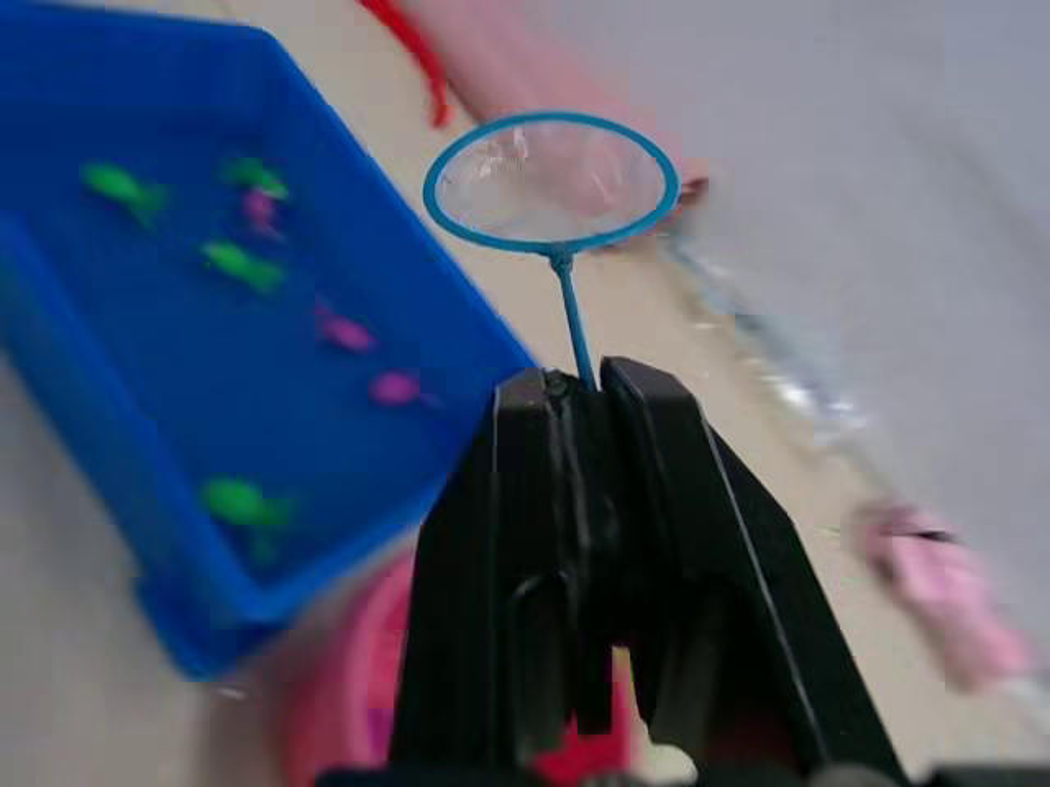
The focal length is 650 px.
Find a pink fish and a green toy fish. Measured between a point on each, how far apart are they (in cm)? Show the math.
Pink fish: pixel (337, 328), depth ≈ 32.7 cm
Green toy fish: pixel (143, 200), depth ≈ 30.6 cm
Offset across the image ≈ 10.6 cm
Depth offset = 32.7 − 30.6 = 2.1 cm
Total distance = √(offset across the image² + depth offset²) = √(10.6² + 2.1²) = 10.8 cm
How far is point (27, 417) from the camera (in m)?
0.241
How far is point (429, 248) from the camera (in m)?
0.317
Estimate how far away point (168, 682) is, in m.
0.220
